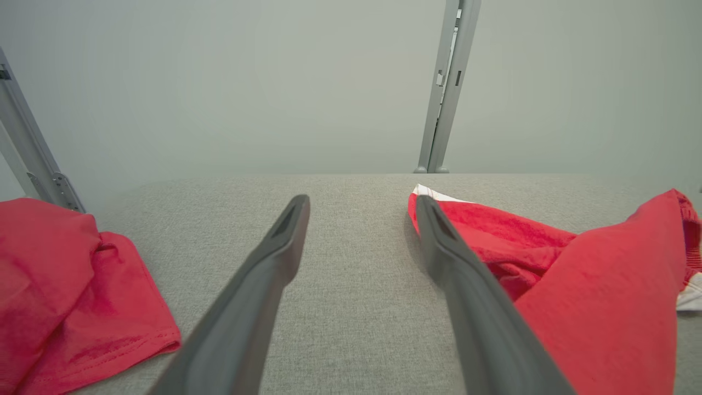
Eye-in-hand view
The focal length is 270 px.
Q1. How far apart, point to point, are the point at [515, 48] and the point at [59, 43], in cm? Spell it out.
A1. One hundred three centimetres

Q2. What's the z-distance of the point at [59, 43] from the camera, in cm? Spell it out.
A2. Fifty-four centimetres

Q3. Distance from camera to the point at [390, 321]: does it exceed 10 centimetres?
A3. Yes

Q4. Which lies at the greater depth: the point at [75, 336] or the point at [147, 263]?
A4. The point at [147, 263]

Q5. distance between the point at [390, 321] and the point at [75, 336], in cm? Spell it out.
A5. Twenty-three centimetres

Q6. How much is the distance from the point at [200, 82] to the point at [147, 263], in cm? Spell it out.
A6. Fifty centimetres

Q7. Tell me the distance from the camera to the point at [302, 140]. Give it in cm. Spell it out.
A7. Seventy-one centimetres

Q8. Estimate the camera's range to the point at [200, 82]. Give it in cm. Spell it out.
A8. Sixty-one centimetres

